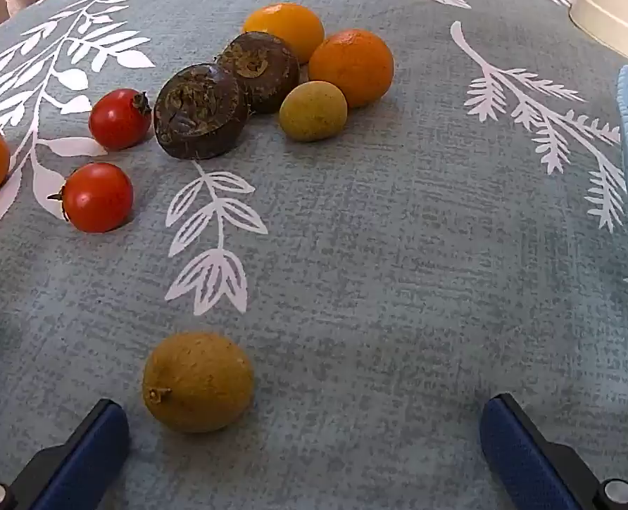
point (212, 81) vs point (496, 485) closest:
point (496, 485)
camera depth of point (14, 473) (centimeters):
9
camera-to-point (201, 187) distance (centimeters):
16
